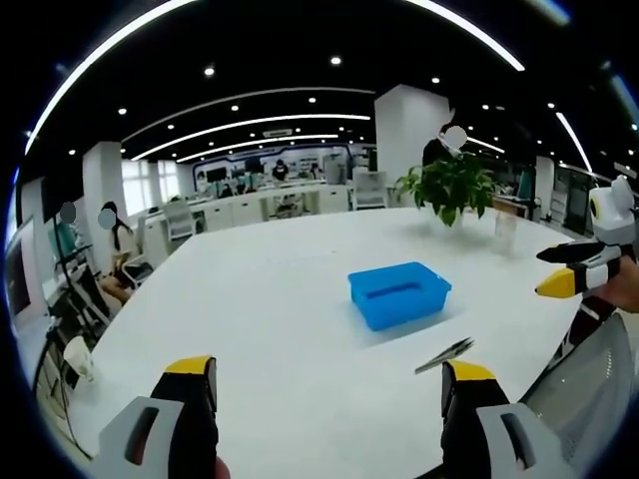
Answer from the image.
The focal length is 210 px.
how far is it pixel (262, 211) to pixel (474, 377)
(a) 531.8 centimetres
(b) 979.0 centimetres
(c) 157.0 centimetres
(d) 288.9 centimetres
d

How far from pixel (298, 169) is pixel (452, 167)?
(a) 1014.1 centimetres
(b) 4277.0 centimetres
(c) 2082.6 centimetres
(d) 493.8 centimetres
d

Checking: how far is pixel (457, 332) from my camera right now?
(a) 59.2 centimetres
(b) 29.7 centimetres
b

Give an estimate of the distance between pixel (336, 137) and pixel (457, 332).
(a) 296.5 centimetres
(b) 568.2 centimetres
b

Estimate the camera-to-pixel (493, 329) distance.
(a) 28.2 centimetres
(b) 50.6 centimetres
a

